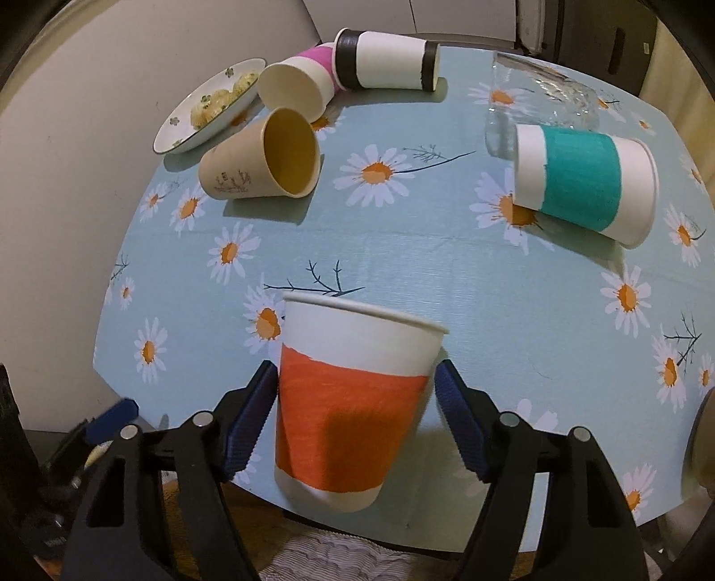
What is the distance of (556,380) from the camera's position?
0.122 meters

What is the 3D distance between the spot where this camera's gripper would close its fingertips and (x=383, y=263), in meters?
0.074

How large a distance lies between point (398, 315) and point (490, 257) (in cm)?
9.8

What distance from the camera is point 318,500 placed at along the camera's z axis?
0.093m

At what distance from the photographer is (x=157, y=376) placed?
7.91 inches

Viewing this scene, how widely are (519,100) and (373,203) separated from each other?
0.194 m

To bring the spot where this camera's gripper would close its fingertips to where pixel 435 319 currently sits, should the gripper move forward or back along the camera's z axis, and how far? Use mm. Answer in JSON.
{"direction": "forward", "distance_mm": 24}

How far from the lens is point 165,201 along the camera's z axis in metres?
0.274

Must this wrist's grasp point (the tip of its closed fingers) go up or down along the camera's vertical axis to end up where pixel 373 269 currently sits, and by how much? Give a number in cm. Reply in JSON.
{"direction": "up", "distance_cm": 5.4}

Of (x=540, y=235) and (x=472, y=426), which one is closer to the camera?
(x=472, y=426)

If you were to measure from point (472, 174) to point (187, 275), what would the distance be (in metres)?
0.253

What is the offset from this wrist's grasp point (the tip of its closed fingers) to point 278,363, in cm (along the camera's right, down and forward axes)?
(-5.1, 0.7, 4.2)

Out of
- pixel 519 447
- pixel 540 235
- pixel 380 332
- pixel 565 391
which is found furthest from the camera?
pixel 540 235

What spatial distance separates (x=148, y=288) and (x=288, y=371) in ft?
0.793

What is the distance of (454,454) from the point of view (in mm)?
128

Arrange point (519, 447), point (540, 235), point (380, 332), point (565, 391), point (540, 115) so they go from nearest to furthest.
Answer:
1. point (519, 447)
2. point (380, 332)
3. point (565, 391)
4. point (540, 235)
5. point (540, 115)

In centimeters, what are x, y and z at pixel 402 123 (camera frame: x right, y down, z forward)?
(4.2, -15.2, 20.3)

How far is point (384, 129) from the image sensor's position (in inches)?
8.09

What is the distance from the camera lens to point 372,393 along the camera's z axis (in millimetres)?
90

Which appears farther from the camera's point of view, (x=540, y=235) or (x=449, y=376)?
(x=540, y=235)

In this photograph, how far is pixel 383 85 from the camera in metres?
0.205

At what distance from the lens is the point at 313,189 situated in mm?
205

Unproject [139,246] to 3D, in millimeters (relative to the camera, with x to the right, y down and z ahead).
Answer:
(-272, -63, 266)

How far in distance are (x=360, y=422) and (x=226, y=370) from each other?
0.133 meters

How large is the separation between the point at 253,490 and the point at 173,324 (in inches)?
6.23

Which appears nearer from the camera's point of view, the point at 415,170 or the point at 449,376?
the point at 449,376

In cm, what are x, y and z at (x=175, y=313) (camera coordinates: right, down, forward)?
(-16.3, 1.6, 21.2)
